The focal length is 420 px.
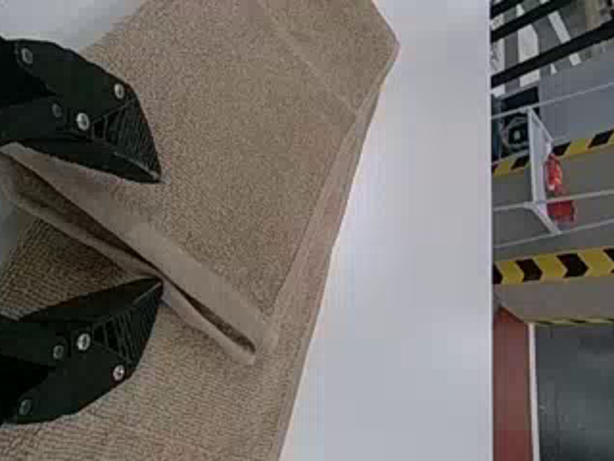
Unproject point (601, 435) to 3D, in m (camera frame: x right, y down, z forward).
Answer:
(2.488, 1.728, 3.492)

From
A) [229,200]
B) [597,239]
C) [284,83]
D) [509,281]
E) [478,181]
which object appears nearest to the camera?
[229,200]

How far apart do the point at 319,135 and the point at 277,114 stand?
3.9 cm

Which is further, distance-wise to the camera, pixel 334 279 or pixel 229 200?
pixel 334 279

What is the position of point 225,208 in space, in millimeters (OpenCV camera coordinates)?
(-48, -13, 245)

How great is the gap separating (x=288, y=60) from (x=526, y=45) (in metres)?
5.081

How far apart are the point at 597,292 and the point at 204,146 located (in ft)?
8.010

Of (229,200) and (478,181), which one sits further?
(478,181)

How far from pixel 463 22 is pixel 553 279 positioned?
1.779 metres

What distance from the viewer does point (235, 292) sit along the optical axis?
0.237 metres

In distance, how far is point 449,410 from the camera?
1.277ft

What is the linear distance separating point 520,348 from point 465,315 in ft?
8.608

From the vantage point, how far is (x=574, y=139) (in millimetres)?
2196

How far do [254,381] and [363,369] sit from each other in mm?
104

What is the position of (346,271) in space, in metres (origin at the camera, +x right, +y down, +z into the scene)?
(0.031, 0.032, 0.325)

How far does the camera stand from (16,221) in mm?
177

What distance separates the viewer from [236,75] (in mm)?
271

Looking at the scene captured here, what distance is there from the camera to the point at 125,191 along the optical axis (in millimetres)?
204

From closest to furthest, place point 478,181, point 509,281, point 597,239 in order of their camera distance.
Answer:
1. point 478,181
2. point 597,239
3. point 509,281

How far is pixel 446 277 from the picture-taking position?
0.433 m

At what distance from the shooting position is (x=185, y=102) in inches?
9.40

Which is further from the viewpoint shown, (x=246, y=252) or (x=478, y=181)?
(x=478, y=181)

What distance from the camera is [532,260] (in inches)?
81.90
